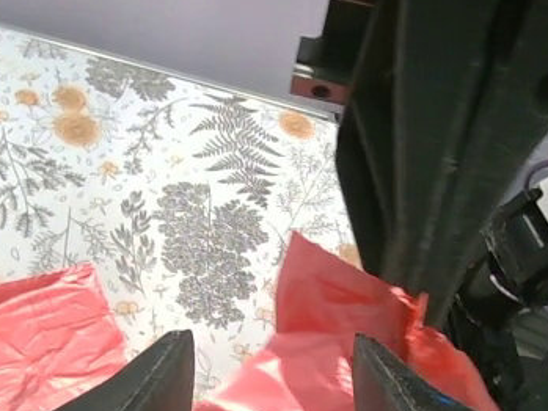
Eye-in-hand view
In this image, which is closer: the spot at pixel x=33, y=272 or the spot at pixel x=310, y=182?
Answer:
the spot at pixel x=33, y=272
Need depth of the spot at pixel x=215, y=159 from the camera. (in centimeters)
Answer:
61.9 cm
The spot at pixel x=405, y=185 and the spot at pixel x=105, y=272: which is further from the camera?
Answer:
the spot at pixel x=105, y=272
